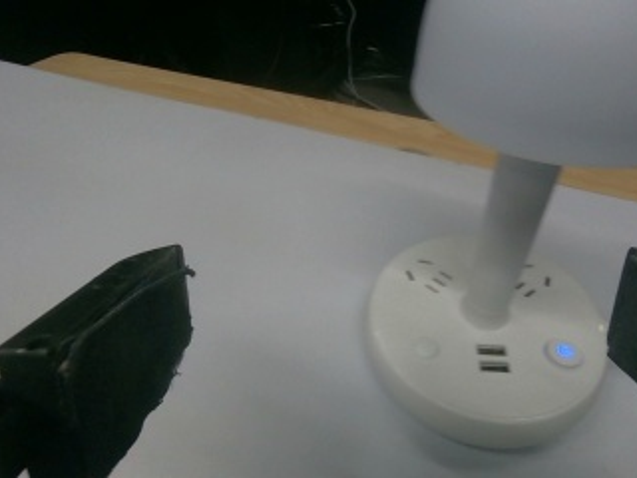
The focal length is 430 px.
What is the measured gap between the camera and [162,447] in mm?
206

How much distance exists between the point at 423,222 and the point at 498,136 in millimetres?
198

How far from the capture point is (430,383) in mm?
186

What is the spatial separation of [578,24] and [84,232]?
1.060 ft

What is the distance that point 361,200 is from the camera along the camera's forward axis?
0.333 metres

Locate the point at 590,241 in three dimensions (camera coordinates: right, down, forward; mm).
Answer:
(189, 2, 284)

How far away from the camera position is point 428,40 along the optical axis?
129mm

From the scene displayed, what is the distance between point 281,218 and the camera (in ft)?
1.054

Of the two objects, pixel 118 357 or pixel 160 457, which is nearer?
pixel 118 357

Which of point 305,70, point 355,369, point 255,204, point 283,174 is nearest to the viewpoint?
point 355,369

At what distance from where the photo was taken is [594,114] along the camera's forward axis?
0.331 ft

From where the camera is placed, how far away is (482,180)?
1.130 feet

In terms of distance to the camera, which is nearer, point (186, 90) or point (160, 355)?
point (160, 355)

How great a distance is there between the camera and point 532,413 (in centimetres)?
17.3

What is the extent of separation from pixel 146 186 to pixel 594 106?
0.330 m

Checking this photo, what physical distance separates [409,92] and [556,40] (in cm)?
183.4

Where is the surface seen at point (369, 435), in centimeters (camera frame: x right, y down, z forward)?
(2.5, 9.3, 20.3)

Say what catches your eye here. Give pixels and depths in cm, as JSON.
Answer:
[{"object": "small blue-lit button", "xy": [562, 351], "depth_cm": 19.2}]
